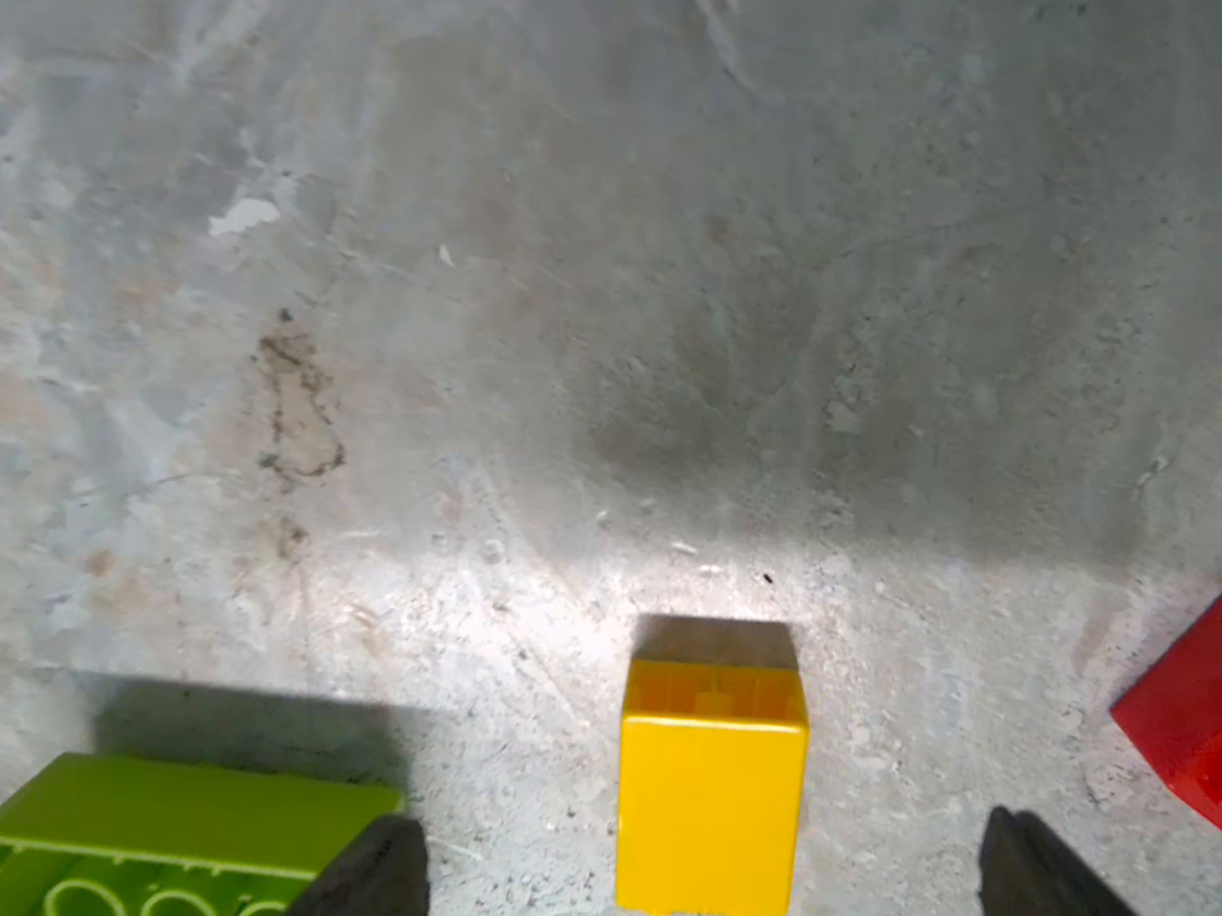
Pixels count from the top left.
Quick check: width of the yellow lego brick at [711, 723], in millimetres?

31

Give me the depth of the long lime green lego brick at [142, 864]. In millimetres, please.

131

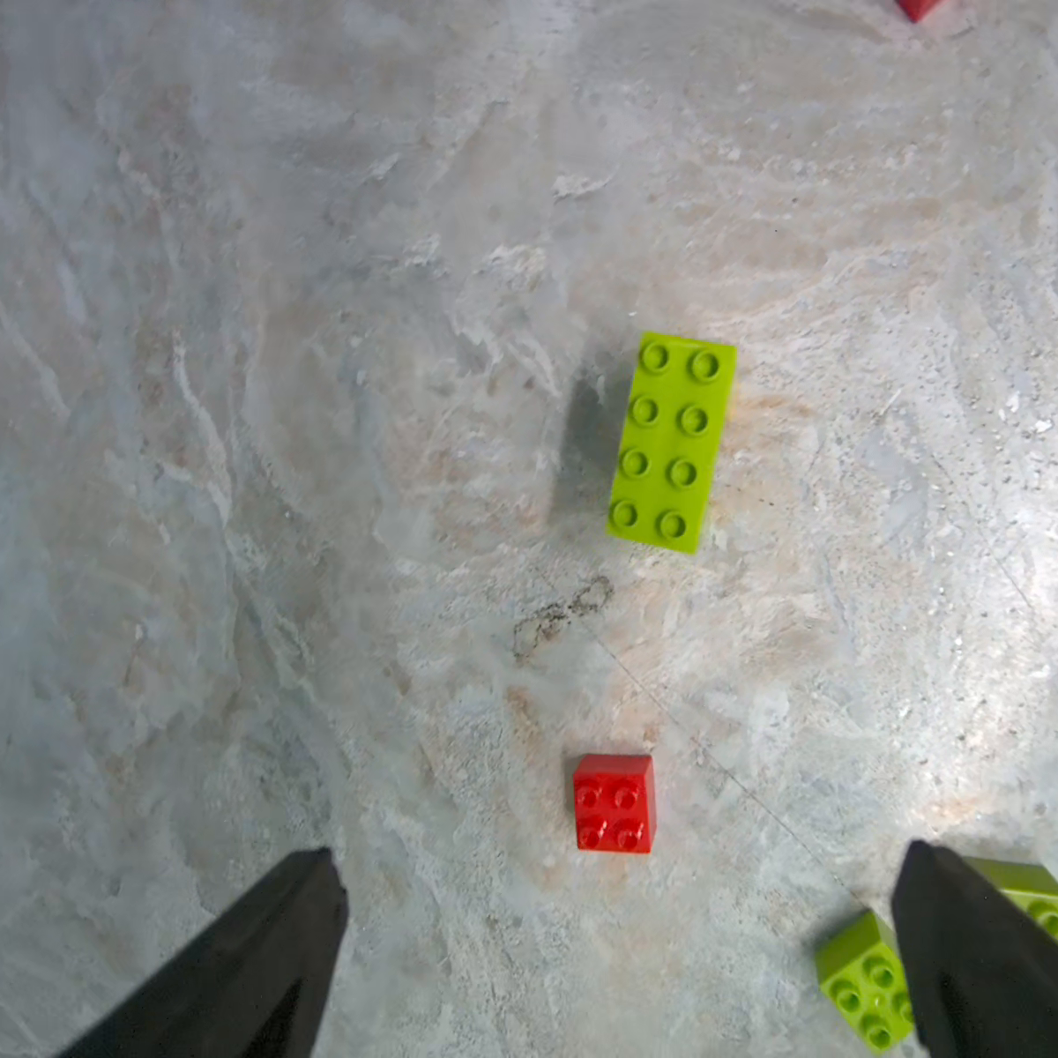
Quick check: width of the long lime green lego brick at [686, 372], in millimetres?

32

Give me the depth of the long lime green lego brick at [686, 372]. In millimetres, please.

191

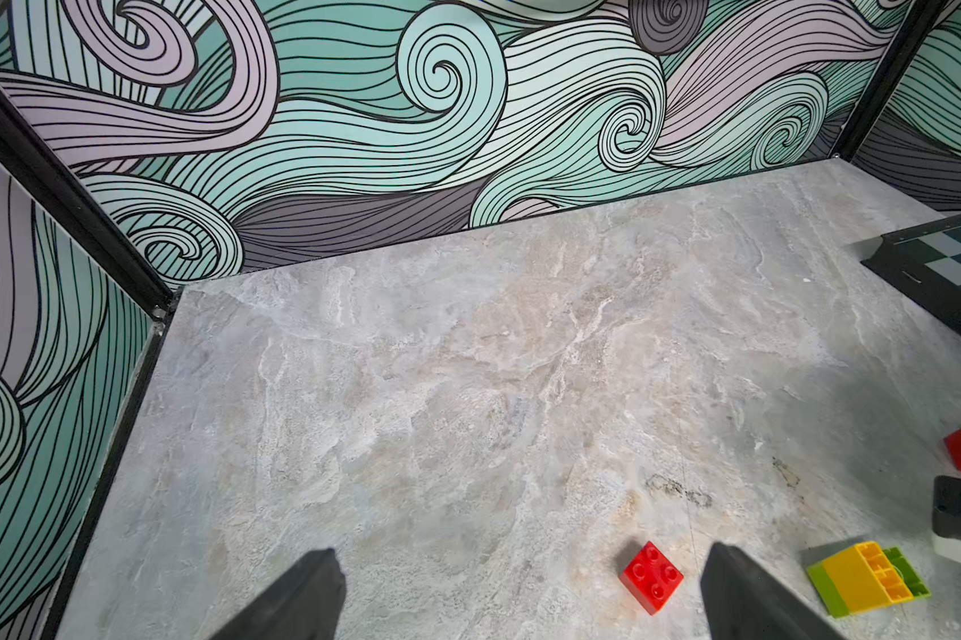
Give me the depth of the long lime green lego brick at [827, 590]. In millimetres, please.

283

